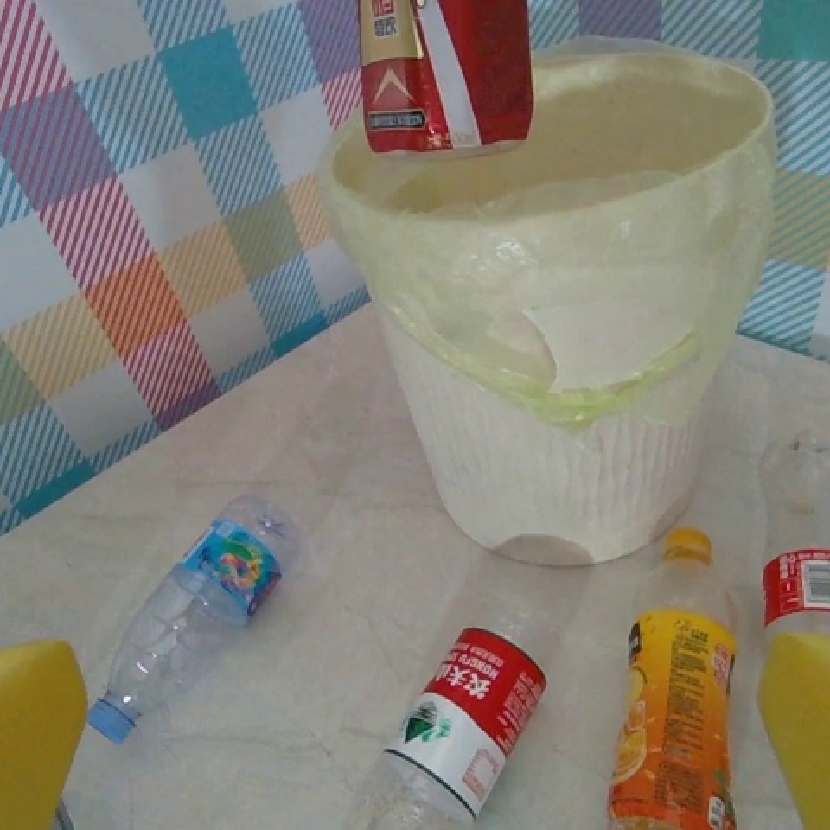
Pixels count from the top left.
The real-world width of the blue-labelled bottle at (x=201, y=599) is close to 6.7 cm.
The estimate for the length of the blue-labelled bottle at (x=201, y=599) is 19.9 cm.
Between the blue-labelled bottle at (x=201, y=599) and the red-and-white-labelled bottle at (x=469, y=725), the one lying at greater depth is the blue-labelled bottle.
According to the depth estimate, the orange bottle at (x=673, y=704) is 36.9 cm from the camera.
